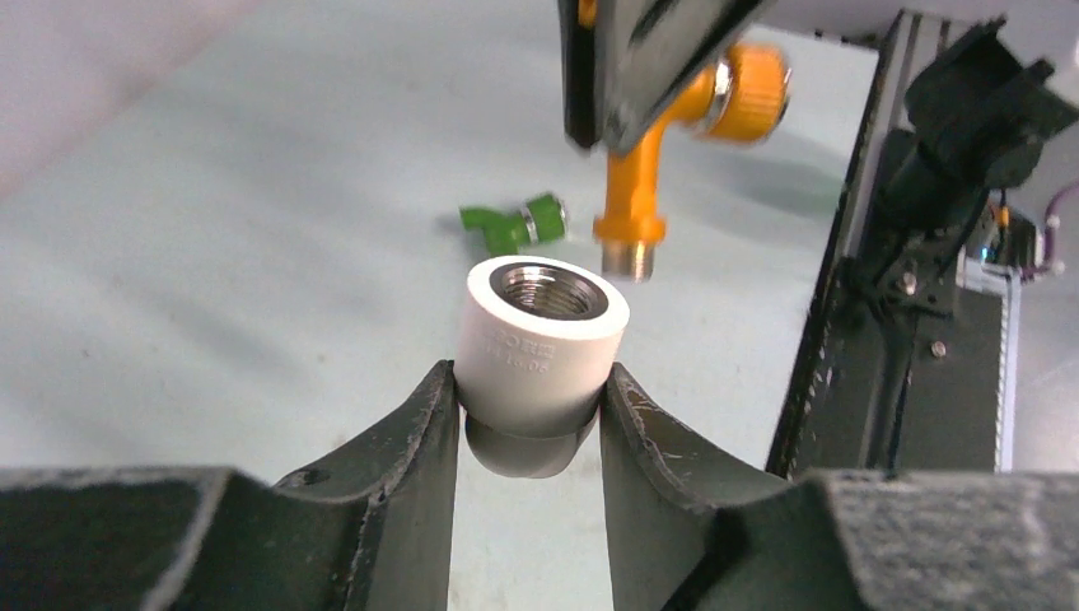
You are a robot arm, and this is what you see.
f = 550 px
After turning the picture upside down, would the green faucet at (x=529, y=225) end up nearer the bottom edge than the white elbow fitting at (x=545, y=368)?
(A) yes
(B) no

A

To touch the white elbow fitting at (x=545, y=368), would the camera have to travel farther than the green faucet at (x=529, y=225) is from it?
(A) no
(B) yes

A

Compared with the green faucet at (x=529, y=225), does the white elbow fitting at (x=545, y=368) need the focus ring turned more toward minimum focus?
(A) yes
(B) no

A

